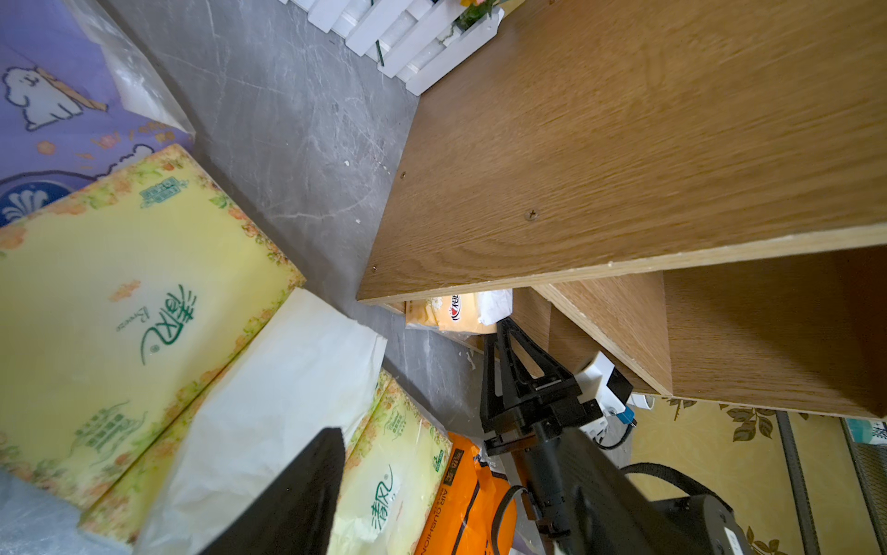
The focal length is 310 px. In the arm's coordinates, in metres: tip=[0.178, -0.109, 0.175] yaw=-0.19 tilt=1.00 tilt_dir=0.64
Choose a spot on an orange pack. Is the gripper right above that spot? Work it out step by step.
Orange pack: at (457, 533)
Where the gripper would land: (306, 400)
Error right in the image ≈ 0.119 m
Error up in the image ≈ -0.102 m
Image right, in the arm's axes = (cos(yaw), sin(yaw)) = (cos(-0.19), sin(-0.19)) = (0.982, -0.189)
Image up, in the arm's axes = (-sin(yaw), cos(yaw)) = (0.189, 0.982)
Move = error right × image right + error up × image up = 0.119 × (0.982, -0.189) + (-0.102) × (0.189, 0.982) = (0.098, -0.123) m
Goal = tip + move = (0.178, -0.109) + (0.098, -0.123) = (0.276, -0.232) m
Length of the move = √(0.098² + (-0.123)²) = 0.157 m
Lined up (within 0.02 m)? 0.157 ≥ 0.02, so no
